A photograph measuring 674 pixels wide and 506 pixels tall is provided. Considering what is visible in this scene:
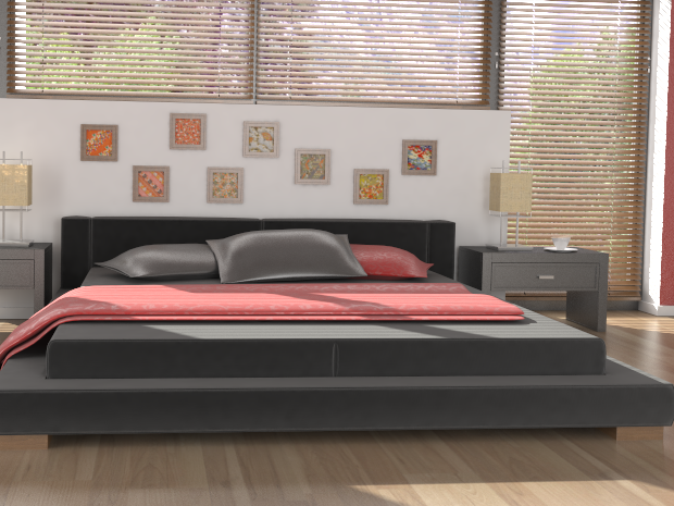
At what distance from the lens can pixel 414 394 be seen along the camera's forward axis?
10.1 feet

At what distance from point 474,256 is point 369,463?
2578mm

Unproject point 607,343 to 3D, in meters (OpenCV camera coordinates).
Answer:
(1.35, 0.45, 5.01)

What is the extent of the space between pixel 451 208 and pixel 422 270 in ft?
2.80

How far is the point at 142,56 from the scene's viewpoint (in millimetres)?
5456

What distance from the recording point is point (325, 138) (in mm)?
5411

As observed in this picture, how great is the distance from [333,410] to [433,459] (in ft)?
1.09

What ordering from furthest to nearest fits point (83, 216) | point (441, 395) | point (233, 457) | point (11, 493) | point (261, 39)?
point (261, 39)
point (83, 216)
point (441, 395)
point (233, 457)
point (11, 493)

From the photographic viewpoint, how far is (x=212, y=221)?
16.9 feet

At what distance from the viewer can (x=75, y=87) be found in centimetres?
538

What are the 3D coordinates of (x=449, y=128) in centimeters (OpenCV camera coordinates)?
(64, -71, 554)

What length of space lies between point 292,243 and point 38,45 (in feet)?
6.59

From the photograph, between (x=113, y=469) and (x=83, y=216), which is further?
(x=83, y=216)

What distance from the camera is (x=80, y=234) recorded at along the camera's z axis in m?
5.02

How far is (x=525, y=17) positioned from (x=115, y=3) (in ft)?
8.09

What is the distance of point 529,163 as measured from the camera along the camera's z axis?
234 inches

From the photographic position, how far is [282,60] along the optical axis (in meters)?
5.61

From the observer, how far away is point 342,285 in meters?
4.22

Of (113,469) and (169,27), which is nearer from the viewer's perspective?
(113,469)

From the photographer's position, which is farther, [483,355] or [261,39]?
[261,39]

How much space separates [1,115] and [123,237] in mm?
942

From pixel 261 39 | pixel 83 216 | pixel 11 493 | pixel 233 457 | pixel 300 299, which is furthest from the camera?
pixel 261 39

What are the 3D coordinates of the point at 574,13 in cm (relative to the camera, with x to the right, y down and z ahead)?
(143, -145, 590)
